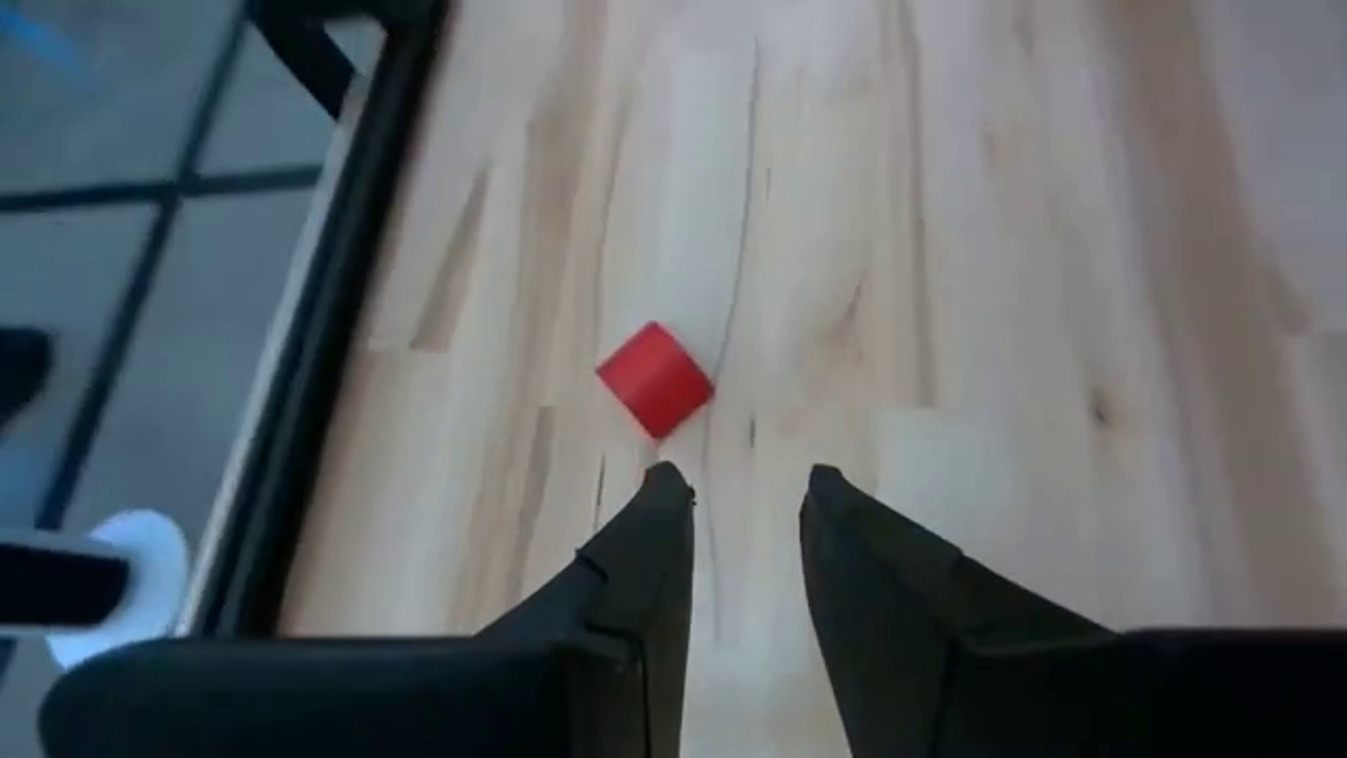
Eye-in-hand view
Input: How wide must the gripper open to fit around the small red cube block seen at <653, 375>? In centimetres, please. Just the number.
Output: 3.4
